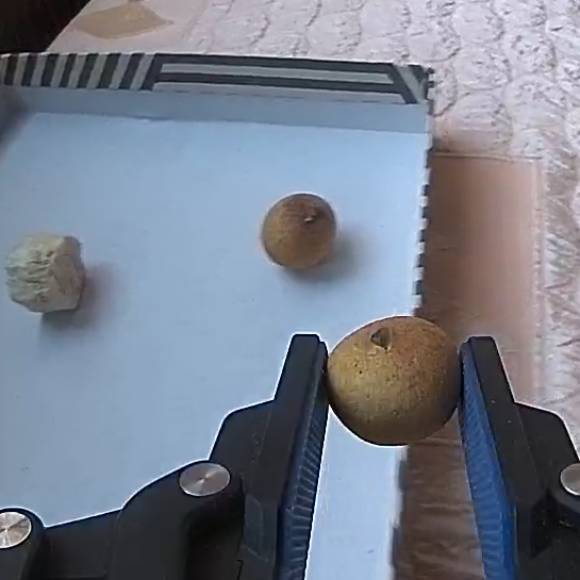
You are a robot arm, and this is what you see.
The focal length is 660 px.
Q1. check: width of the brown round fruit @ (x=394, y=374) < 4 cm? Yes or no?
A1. yes

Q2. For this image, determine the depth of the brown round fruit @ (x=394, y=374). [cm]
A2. 10.5

